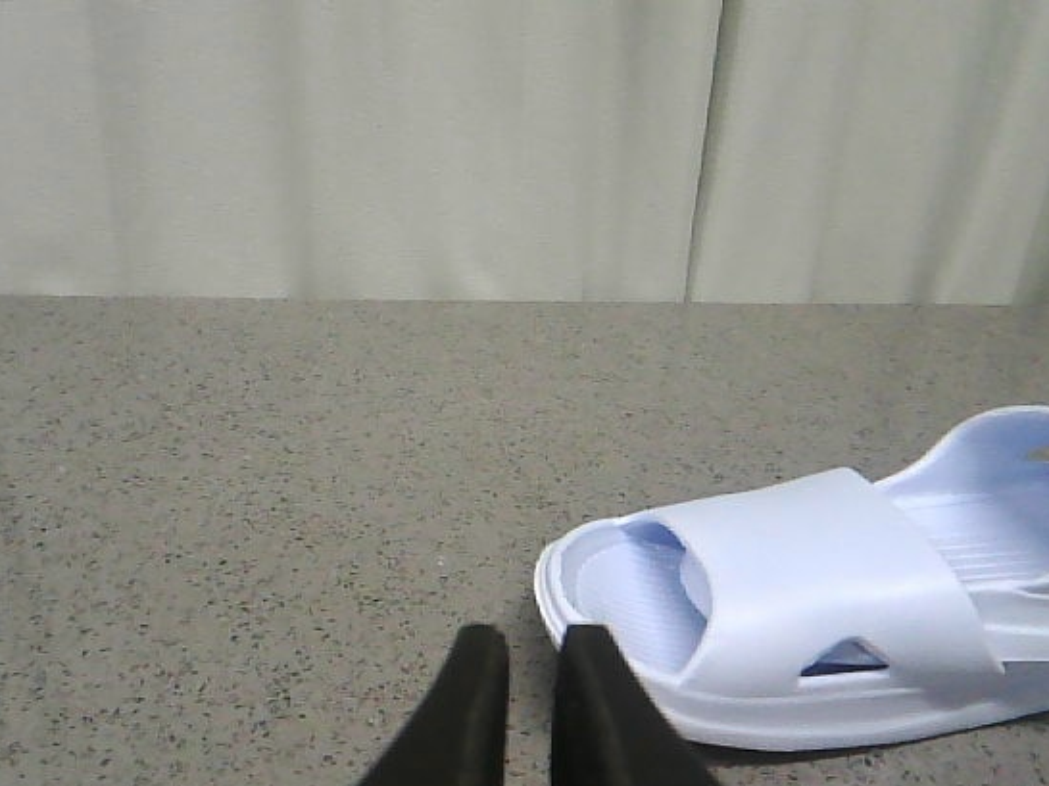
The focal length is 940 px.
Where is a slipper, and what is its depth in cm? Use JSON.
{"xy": [829, 610], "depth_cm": 27.8}
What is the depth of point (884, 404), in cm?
53.0
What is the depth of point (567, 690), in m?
0.10
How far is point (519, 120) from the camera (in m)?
0.57
